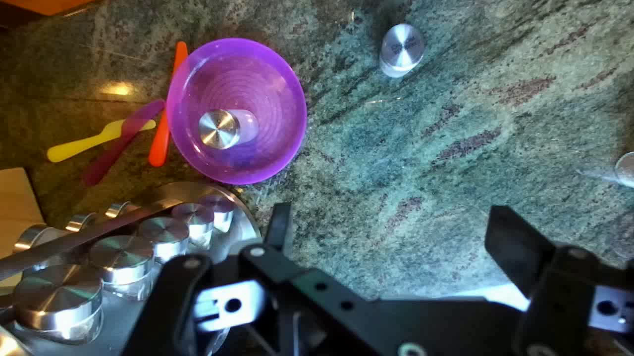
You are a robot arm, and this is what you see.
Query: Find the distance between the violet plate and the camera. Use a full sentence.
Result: The violet plate appears at a camera distance of 0.486 m.
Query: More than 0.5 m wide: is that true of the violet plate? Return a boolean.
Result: False
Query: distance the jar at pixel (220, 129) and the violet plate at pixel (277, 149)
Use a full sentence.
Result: The jar and the violet plate sit about 0.101 m from each other.
